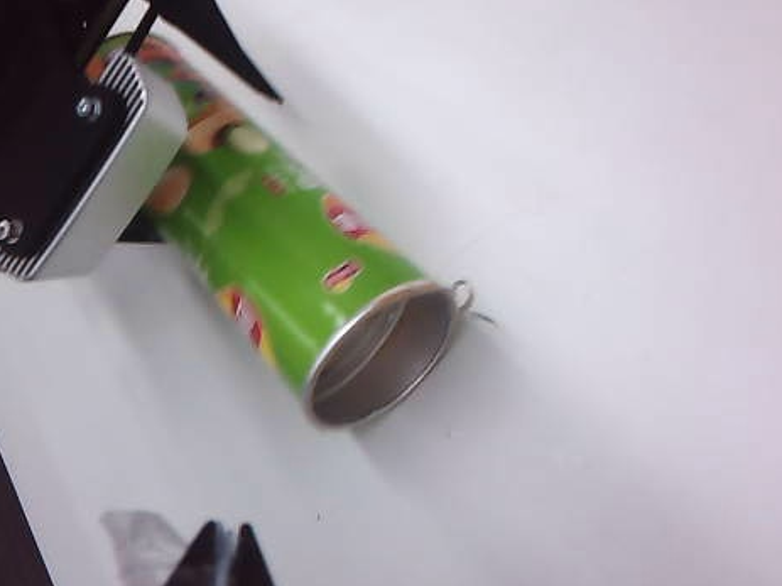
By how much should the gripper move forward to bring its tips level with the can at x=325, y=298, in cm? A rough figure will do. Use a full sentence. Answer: The remaining forward travel before the fingers are even with the can at x=325, y=298 is 15 cm.
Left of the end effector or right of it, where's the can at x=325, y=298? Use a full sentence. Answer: From the hand's current position, the can at x=325, y=298 is to the right.
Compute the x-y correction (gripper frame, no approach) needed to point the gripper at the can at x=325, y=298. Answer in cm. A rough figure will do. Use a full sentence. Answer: Aligning the claw with the can at x=325, y=298 in the gripper's frame takes 1 cm to the right and 7 cm down.
